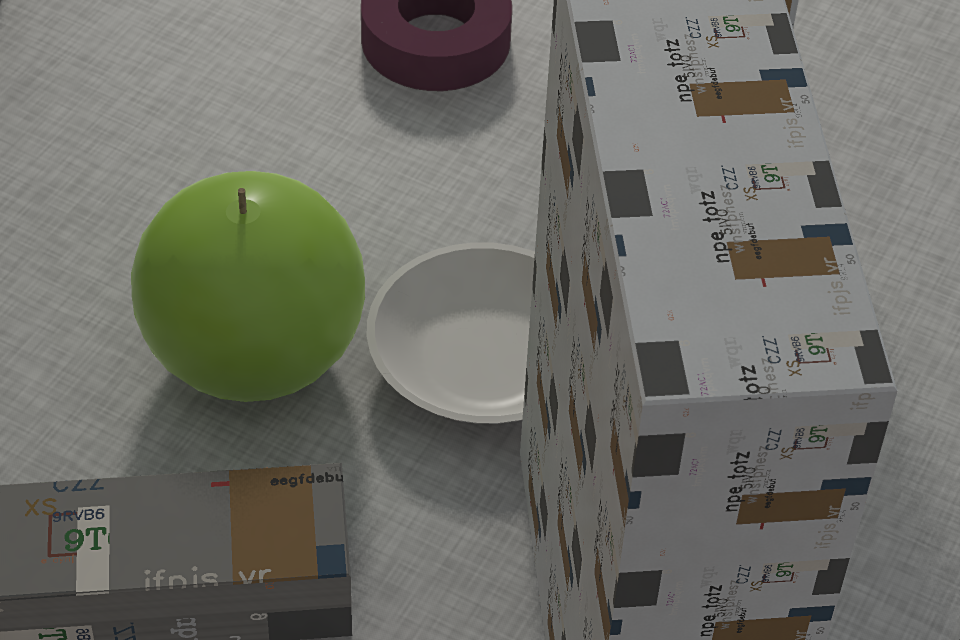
1. Of the two, the spot at (402, 507) and the spot at (170, 121), which is closest to the camera?
The closer one is the spot at (402, 507).
2. How far do you reckon the bowl at (457, 331) is from the spot at (170, 121) (centimetres)? A rough figure will do.
About 16 centimetres apart.
3. What's the distance to the spot at (562, 87) from the camera position (centimetres)? A rough figure will do.
That's 59 centimetres.
4. Is it more than 50 centimetres from the camera to the bowl at (457, 331)? Reply YES or NO.
YES
